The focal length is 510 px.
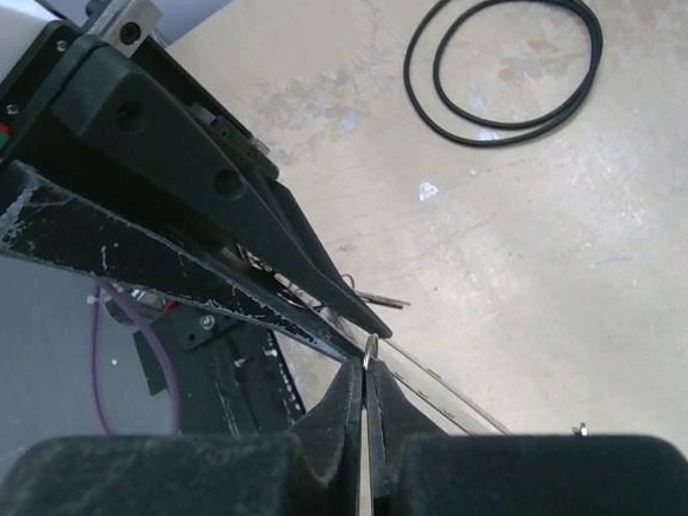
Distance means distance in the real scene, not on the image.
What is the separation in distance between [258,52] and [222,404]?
1.201 feet

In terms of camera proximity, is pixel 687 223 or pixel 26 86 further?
pixel 687 223

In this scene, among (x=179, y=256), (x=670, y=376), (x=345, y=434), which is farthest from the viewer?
(x=670, y=376)

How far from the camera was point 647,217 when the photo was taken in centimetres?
37.3

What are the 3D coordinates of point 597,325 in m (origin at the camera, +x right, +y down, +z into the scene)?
(0.187, 0.050, 0.364)

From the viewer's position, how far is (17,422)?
0.521 m

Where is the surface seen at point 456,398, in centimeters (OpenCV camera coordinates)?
(8.7, 10.8, 38.6)

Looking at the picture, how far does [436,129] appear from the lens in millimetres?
453

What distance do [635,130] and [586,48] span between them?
88 millimetres

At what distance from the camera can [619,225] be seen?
379mm

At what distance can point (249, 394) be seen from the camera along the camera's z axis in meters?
0.445

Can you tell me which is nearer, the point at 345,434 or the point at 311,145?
the point at 345,434

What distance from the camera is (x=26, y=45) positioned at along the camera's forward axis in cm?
12.6

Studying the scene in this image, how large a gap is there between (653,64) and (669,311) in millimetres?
205

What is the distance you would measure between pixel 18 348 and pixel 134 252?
50.3 cm

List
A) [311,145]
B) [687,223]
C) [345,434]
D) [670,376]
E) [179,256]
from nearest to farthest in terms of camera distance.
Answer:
[345,434] → [179,256] → [670,376] → [687,223] → [311,145]

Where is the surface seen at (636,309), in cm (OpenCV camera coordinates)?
(21.3, 3.7, 35.8)

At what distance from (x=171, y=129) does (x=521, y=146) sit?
0.354 meters

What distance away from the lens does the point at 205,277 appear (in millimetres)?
156

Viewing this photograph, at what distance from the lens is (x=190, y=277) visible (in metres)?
0.154

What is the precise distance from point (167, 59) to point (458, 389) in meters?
0.313

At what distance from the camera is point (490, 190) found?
1.386 ft

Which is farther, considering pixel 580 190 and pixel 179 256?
pixel 580 190
